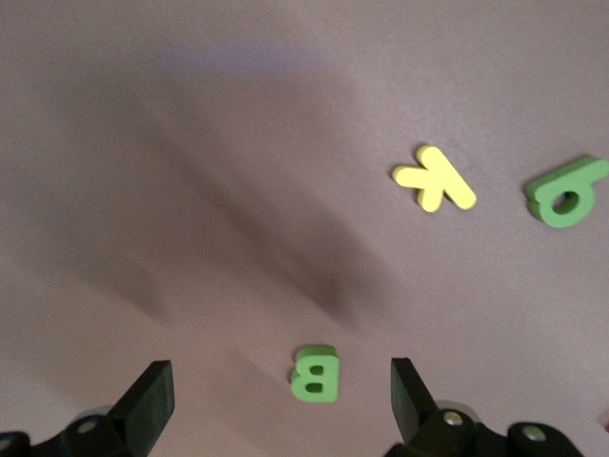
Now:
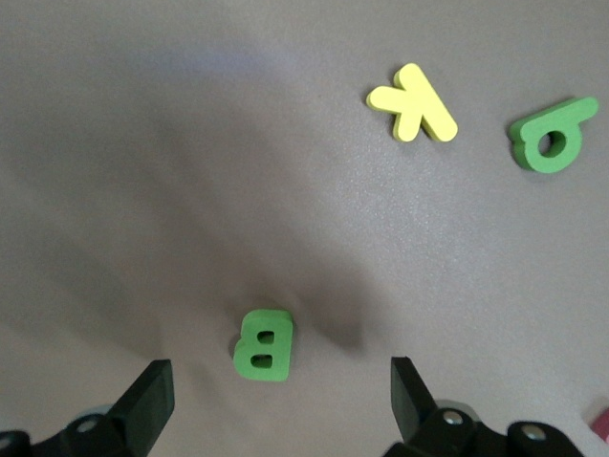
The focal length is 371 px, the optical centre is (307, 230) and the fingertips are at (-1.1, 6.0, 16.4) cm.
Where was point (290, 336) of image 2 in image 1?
[337, 368]
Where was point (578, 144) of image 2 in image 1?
[591, 200]
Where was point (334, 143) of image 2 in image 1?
[365, 212]
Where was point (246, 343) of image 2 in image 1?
[300, 374]
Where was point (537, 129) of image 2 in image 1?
[551, 191]
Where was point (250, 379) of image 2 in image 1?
[305, 401]
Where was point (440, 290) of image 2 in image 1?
[465, 323]
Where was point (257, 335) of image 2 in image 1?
[309, 368]
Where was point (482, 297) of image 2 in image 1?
[503, 327]
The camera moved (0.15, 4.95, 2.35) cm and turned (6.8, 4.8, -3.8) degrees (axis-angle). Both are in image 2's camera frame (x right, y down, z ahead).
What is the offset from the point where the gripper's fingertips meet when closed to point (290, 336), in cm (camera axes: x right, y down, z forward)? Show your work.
Match in image 1: (337, 368)
Lens distortion: small
Corrected for the turn = (337, 368) rotated by (-6.8, -4.8, 3.8) degrees = (295, 421)
Parallax in y = 421 - 336 = 85 px
Pixels from centre = 421 - 230 = 191 px
Depth = (focal length * move down - pixels from centre * move ahead) / parallax = (371 * 4.95 - 191 * 2.35) / 85 = (1836.45 - 448.85) / 85 = 1387.6 / 85 = 16.3 cm
Right of the camera = (x - centre x) * depth / focal length = (290 - 307) * 16.3 / 371 = -0.7 cm
Down from the camera = (y - centre y) * depth / focal length = (336 - 230) * 16.3 / 371 = 4.7 cm
Offset = (right, down, depth) - fingertips = (-0.7, 4.7, 16.3) - (-1.1, 6.0, 16.4) = (0.4, -1.3, -0.1) cm
Between the fingers? maybe
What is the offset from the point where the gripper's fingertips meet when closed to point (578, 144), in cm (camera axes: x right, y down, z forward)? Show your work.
Match in image 1: (591, 200)
Lens distortion: small
Corrected for the turn = (591, 200) rotated by (-6.8, -4.8, 3.8) degrees = (545, 261)
Parallax in y = 261 - 144 = 117 px
Pixels from centre = 261 - 230 = 31 px
Depth = (focal length * move down - pixels from centre * move ahead) / parallax = (371 * 4.95 - 31 * 2.35) / 117 = (1836.45 - 72.85) / 117 = 1763.6 / 117 = 15.1 cm
Right of the camera ~ 11.2 cm
Down from the camera ~ -3.5 cm
Offset = (right, down, depth) - fingertips = (11.2, -3.5, 15.1) - (-1.1, 6.0, 16.4) = (12.3, -9.5, -1.3) cm
Between the fingers? no
